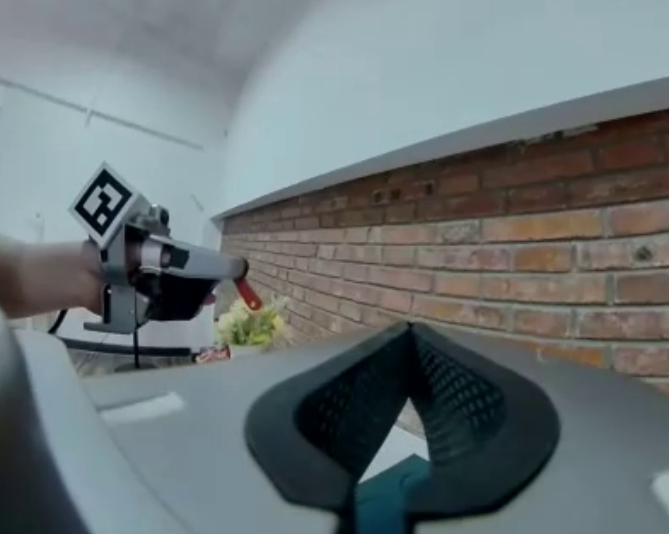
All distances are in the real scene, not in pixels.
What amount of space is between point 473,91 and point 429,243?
0.363 meters

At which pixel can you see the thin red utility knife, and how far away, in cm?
(244, 290), 30.3 cm

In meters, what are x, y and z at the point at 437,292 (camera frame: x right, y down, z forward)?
(0.233, 0.067, 0.571)

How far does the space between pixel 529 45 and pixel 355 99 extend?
509 mm

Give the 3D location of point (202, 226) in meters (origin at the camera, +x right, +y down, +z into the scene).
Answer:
(-1.333, -0.355, 2.586)

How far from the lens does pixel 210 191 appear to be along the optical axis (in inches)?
102.30

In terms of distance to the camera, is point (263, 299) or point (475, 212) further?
point (263, 299)

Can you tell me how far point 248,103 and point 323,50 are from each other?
138.8 cm

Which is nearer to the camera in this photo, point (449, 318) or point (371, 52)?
point (449, 318)

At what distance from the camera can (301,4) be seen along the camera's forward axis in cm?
145.9

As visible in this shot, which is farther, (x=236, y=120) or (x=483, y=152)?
(x=236, y=120)

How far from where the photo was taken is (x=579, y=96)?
194 mm

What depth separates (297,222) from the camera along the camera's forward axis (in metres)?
1.210

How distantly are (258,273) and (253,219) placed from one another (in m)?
0.438

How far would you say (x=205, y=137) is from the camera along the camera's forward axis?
2.517 m

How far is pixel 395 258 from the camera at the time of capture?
0.689m

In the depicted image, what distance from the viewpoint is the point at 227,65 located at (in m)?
2.393

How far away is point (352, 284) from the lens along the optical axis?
0.841 metres
